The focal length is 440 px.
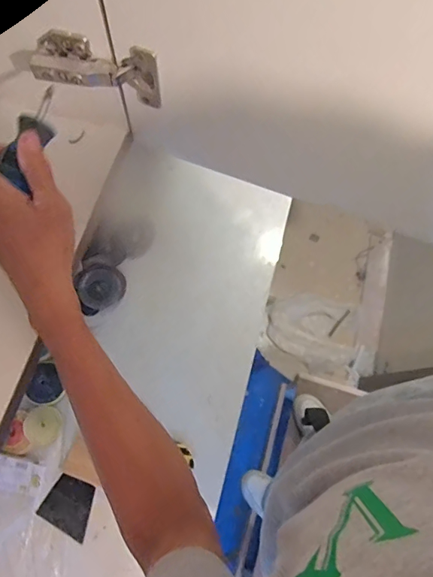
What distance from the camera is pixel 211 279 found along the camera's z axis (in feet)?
3.62

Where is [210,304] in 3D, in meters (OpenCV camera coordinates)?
(-0.016, 0.040, 1.087)

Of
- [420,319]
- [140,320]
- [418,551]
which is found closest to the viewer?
[418,551]

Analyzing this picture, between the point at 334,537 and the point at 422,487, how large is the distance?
0.171ft

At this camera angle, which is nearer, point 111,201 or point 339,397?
point 111,201

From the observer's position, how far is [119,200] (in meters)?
1.06

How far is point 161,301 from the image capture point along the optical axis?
1.06 metres

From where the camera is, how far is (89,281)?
103.5 cm

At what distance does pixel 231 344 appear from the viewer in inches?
42.01

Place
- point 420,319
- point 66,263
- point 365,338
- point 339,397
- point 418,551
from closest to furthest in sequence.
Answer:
1. point 418,551
2. point 66,263
3. point 339,397
4. point 420,319
5. point 365,338

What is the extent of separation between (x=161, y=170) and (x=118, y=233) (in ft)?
0.61

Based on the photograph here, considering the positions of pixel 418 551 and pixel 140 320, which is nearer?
pixel 418 551

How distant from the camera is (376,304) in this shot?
2.06 metres

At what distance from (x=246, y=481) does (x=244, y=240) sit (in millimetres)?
713

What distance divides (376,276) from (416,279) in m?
0.32

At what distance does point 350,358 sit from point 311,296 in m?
0.33

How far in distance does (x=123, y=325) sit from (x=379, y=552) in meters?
0.88

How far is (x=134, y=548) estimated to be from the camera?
0.37m

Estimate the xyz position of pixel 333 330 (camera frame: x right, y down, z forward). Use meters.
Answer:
(0.534, 0.194, 1.996)

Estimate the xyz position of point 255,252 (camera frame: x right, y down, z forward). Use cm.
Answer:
(10.1, -9.5, 114.0)

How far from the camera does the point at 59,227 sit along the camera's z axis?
35.4 cm

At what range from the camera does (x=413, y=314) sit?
5.888 feet

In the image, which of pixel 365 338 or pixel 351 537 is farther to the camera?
pixel 365 338
